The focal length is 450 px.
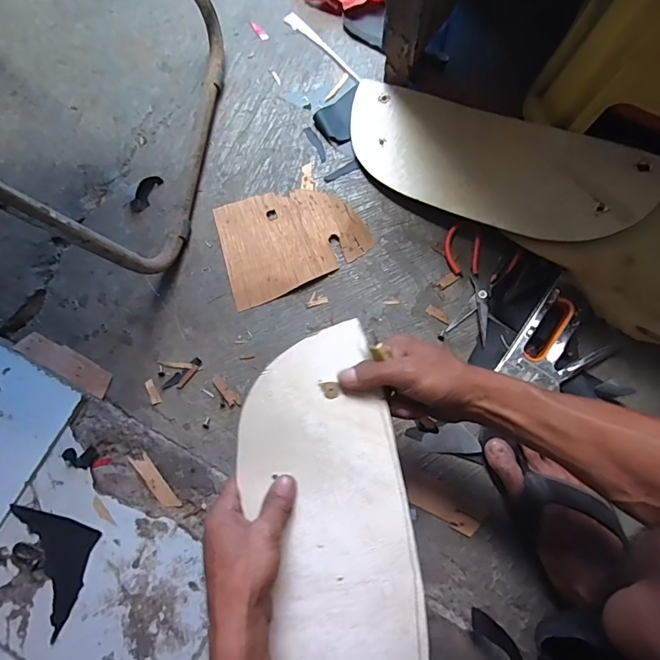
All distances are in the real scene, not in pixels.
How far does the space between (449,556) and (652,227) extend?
0.482 meters

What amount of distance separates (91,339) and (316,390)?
0.382 meters

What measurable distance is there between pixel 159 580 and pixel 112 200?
20.62 inches

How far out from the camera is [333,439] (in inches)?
16.33

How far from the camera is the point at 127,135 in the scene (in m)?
0.675

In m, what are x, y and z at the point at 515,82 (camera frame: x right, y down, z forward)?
(0.304, -0.407, 0.733)

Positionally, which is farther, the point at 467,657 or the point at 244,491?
the point at 467,657

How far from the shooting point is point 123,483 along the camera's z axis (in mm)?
578

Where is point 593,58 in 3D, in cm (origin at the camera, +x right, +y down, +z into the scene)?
(30.9, -31.7, 52.2)

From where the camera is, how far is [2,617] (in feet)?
1.781

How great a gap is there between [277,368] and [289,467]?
3.61 inches

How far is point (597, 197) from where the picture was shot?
0.569 metres

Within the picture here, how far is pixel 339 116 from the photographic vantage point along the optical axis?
662 mm

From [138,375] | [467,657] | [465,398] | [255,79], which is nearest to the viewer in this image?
[465,398]

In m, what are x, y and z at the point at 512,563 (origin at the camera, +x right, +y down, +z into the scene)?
(0.223, 0.285, 0.544)

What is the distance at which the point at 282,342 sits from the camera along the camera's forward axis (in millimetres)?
612

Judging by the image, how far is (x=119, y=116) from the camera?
0.682 meters

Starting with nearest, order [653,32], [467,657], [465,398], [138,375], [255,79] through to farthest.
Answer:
[465,398] < [653,32] < [467,657] < [138,375] < [255,79]

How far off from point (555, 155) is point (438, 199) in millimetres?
159

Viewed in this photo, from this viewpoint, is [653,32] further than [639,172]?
No

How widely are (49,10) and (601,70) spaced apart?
82.6cm

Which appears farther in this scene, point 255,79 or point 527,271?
point 255,79

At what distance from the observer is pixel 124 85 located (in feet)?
2.265
